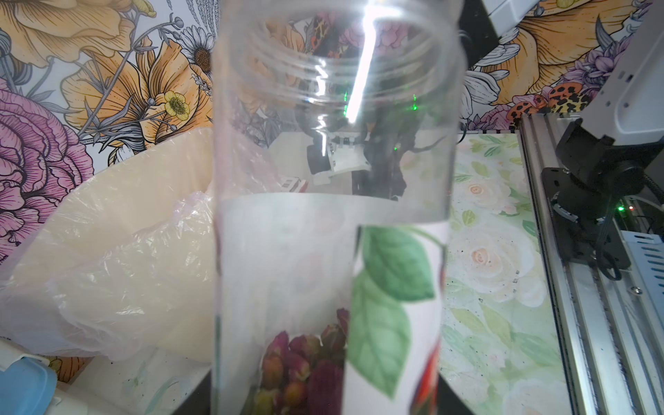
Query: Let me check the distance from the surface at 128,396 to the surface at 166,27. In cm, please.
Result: About 68.4 cm
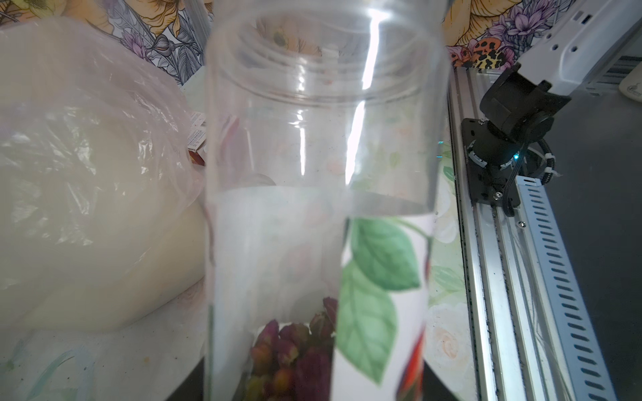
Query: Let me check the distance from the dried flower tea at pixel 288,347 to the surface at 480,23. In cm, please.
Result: About 74.4 cm
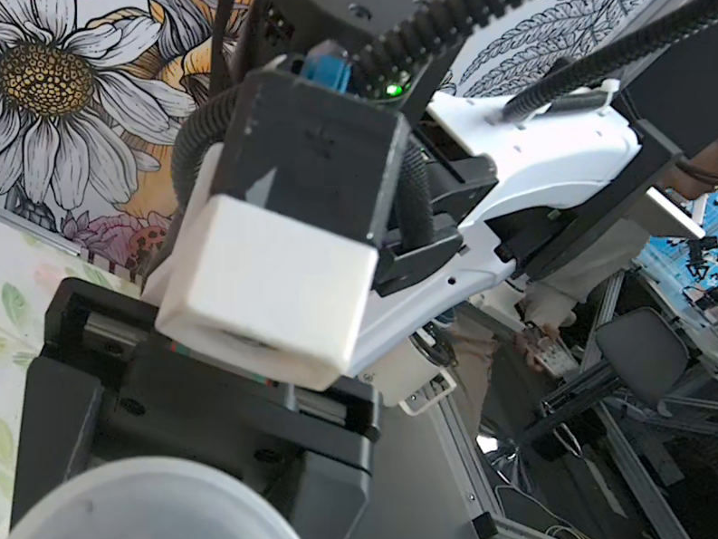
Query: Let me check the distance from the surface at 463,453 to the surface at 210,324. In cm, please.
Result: About 96.7 cm
